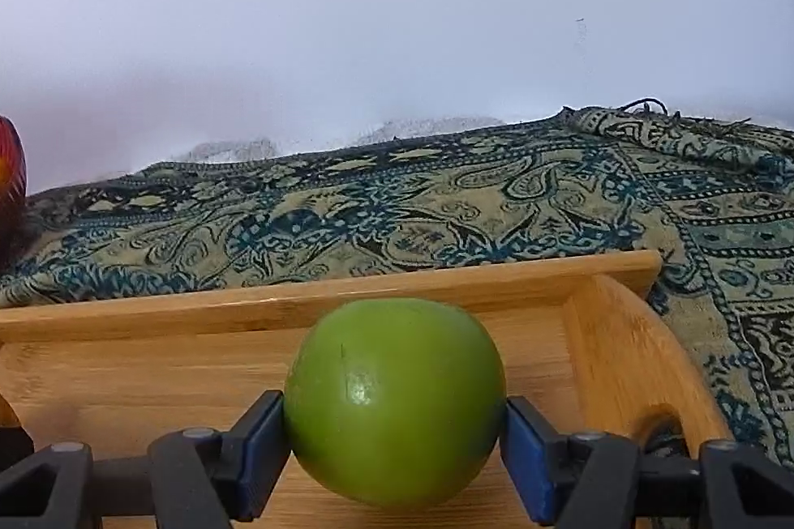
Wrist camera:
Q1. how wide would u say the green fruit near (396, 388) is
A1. Measured across, the green fruit near (396, 388) comes to 4.7 centimeters.

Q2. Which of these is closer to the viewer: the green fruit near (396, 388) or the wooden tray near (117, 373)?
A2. Of the green fruit near (396, 388) and the wooden tray near (117, 373), the lower depth value goes to the green fruit.

